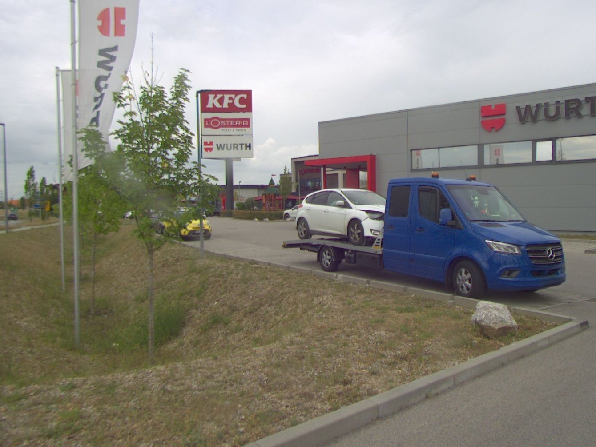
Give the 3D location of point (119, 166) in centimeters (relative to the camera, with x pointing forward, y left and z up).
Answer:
(718, 286, 89)

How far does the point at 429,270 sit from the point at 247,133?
6385 centimetres

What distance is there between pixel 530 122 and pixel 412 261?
1571cm

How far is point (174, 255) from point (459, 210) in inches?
484

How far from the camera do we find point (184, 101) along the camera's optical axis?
7.93 meters

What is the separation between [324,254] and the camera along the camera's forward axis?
39.1ft

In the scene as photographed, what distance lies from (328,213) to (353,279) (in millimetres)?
2440

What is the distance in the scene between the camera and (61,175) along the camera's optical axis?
16442 millimetres

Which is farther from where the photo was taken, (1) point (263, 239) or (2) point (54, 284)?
(1) point (263, 239)

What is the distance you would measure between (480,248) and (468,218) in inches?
23.3

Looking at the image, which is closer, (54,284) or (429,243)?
(429,243)

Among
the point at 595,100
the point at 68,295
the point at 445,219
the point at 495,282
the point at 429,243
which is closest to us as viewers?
the point at 495,282

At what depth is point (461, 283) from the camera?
8006 millimetres

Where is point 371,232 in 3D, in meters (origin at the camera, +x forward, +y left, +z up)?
(10.25, -1.72, -0.20)

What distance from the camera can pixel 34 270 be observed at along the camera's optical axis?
1841cm

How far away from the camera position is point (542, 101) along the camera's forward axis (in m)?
20.4

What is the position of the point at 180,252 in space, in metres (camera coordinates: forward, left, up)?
(17.90, 4.70, -1.12)

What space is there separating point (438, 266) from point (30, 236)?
3165cm

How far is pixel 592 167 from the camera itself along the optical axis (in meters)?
19.3

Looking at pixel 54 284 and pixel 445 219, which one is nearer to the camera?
pixel 445 219

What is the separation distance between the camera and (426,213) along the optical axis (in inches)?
342

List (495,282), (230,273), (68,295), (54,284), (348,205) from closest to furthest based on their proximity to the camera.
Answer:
1. (495,282)
2. (348,205)
3. (230,273)
4. (68,295)
5. (54,284)

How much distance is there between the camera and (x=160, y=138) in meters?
7.35
